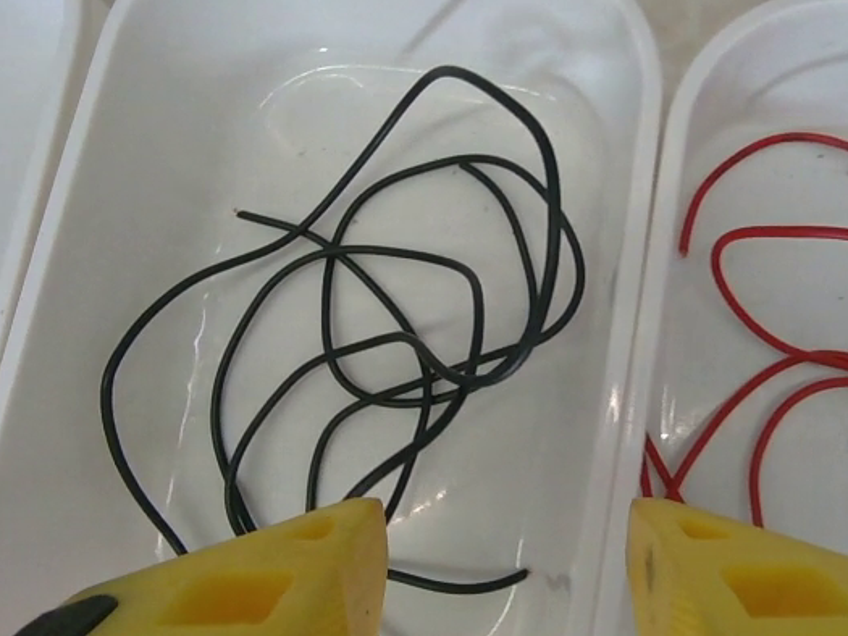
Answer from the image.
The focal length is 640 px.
How far are the fingers' ends from the white tray seen at (x=260, y=46) in centimetres? Just the number.
Answer: 20.3
